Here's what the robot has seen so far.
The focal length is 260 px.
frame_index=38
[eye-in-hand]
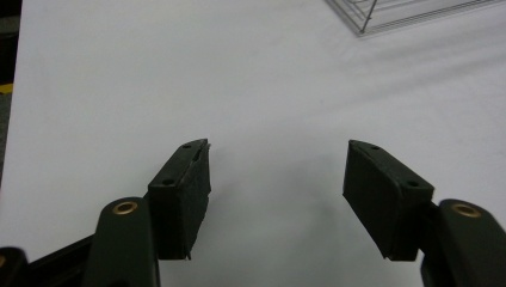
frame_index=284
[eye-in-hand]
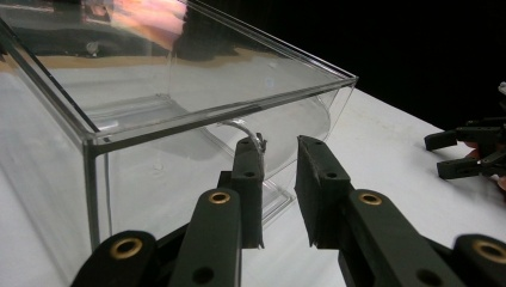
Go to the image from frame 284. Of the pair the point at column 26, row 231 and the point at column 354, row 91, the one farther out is the point at column 354, row 91.
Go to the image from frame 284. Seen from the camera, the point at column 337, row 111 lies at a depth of seventeen centimetres.
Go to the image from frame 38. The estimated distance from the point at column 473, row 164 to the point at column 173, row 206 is fifteen centimetres.
